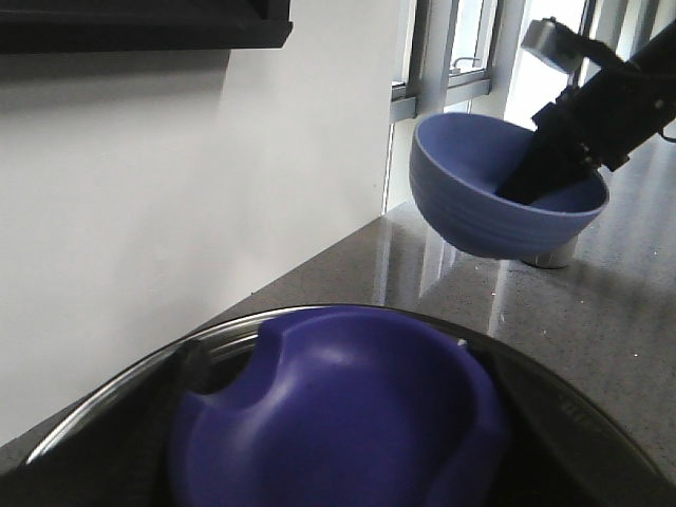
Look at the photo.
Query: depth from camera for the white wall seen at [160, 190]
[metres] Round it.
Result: 0.48 m
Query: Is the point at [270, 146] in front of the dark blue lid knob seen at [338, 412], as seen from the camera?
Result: no
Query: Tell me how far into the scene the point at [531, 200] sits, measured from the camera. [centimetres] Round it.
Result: 44 cm
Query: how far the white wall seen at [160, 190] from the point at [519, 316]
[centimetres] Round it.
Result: 44 cm
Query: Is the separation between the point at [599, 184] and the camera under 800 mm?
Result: yes
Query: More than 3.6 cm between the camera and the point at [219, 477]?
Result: yes
